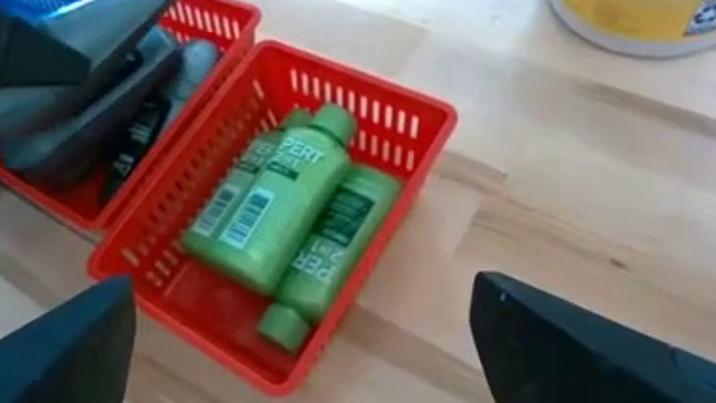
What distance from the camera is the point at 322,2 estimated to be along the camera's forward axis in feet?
1.342

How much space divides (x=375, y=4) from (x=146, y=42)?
0.157 meters

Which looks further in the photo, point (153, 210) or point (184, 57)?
point (184, 57)

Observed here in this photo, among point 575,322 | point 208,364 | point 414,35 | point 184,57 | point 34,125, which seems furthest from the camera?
point 414,35

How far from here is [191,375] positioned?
0.960ft

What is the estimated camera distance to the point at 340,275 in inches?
11.15

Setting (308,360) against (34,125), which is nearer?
(308,360)

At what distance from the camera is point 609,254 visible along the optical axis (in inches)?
12.22

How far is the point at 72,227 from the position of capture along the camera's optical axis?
0.336m

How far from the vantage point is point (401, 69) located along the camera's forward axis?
0.375 metres

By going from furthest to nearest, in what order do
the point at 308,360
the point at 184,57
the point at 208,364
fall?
the point at 184,57 > the point at 208,364 > the point at 308,360

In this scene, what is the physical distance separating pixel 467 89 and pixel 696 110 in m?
0.114

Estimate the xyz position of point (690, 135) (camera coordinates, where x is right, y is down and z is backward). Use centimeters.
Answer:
(16.5, -3.4, -33.9)

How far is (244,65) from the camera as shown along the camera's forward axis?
0.314 meters

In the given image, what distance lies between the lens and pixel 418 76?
0.372 meters

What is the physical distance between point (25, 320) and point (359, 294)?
183 millimetres

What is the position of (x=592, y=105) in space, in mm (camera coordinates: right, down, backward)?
(123, -52, -352)

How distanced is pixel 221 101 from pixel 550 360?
0.813ft

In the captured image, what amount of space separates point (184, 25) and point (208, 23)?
22mm

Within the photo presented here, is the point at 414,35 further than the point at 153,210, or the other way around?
the point at 414,35

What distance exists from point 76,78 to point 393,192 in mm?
157

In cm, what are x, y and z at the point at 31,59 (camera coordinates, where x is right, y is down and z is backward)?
(-13.9, -6.1, -24.2)

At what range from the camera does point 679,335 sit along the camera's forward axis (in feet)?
0.952
